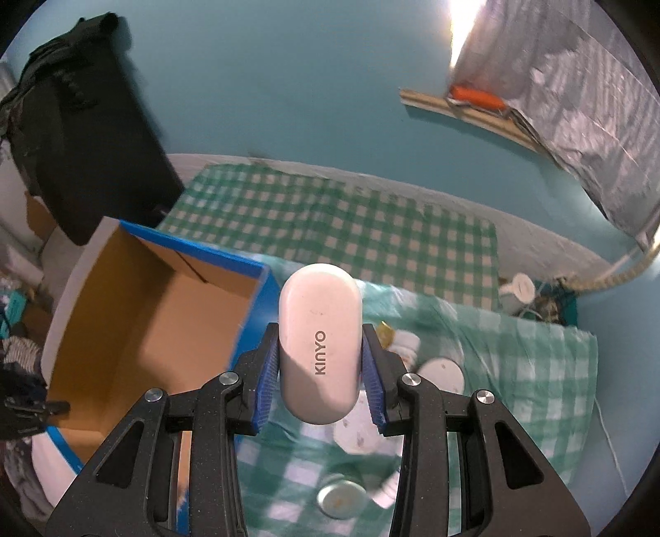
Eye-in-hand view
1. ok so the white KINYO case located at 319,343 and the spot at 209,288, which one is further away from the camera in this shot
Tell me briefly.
The more distant is the spot at 209,288.
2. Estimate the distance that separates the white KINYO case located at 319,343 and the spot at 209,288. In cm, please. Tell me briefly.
Approximately 25.5 centimeters.
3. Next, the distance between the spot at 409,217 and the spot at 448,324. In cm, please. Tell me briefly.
About 54.1 centimeters apart.
